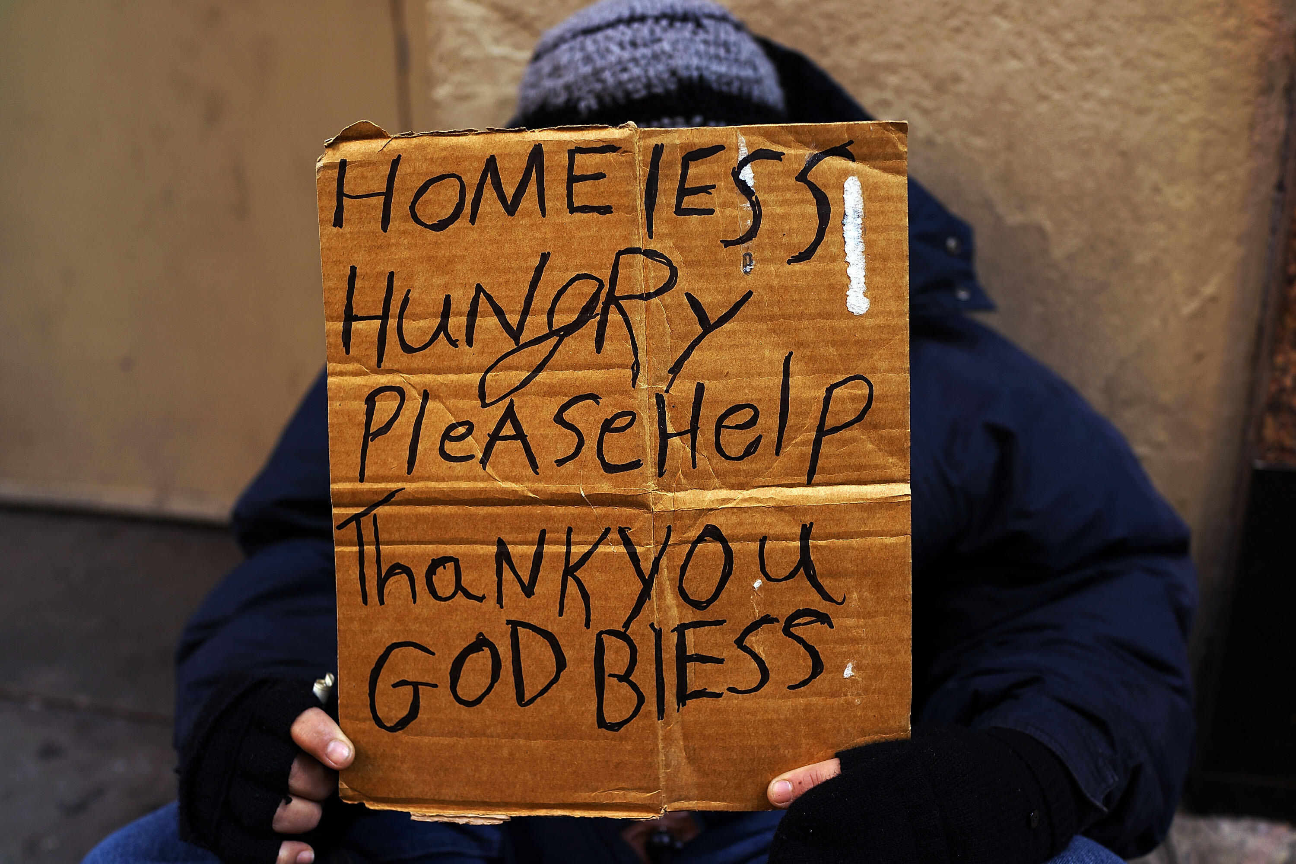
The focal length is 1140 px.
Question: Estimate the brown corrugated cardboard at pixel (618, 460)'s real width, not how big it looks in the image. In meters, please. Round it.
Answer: 0.37

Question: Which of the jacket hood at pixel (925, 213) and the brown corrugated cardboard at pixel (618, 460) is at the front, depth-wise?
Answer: brown corrugated cardboard

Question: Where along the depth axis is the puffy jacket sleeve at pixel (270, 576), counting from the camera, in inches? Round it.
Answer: 34

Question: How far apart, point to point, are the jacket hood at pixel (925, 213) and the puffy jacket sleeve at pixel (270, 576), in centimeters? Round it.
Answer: 59

